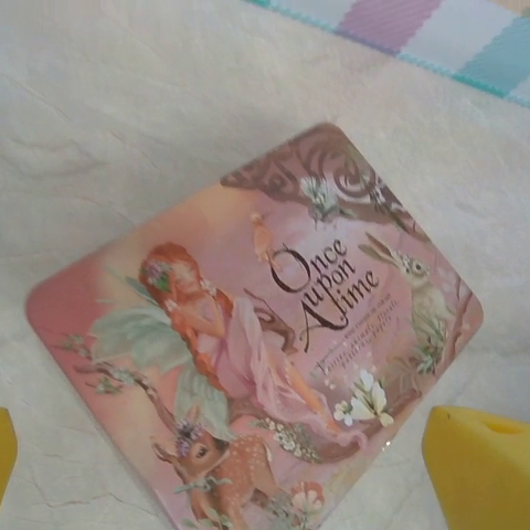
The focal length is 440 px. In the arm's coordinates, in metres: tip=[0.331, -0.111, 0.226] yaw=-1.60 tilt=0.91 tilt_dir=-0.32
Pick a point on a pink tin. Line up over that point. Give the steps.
Pink tin: pixel (255, 331)
Going straight down, the gripper lands at: (127, 442)
Gap right in the picture ≈ 0.065 m
Gap up in the picture ≈ 0.056 m
Picture right, in the arm's axes = (cos(yaw), sin(yaw)) = (cos(-1.60), sin(-1.60)) = (-0.029, -1.000)
Picture up, in the arm's axes = (-sin(yaw), cos(yaw)) = (1.000, -0.029)
Move = gap right · picture right + gap up · picture up = 0.065 · (-0.029, -1.000) + 0.056 · (1.000, -0.029) = (0.054, -0.067) m
Target = tip + move = (0.331, -0.111) + (0.054, -0.067) = (0.385, -0.178) m
Distance to move = √(0.054² + (-0.067)²) = 0.086 m
Lined up before the move (within 0.02 m)? 0.086 ≥ 0.02, so no
